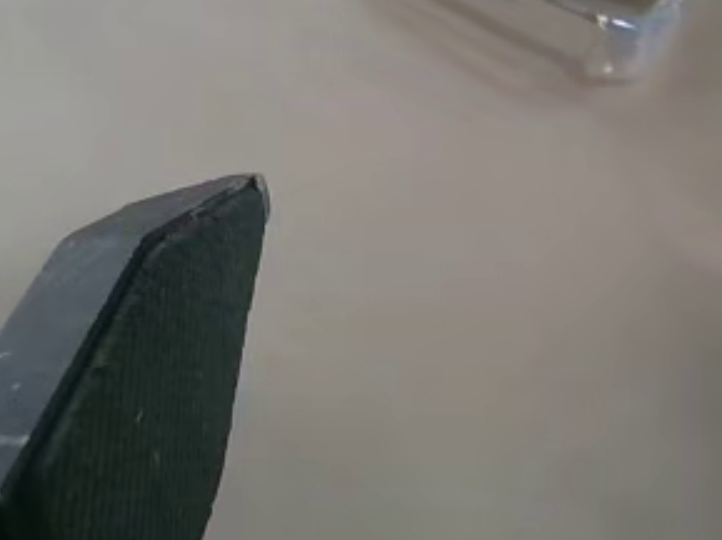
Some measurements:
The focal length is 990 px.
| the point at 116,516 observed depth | 7 cm. |
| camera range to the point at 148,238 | 8 cm. |
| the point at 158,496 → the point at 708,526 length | 6 cm. |
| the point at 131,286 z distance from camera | 7 cm. |
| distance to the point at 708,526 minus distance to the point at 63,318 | 4 cm. |
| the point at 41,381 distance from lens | 7 cm. |
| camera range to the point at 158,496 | 8 cm. |
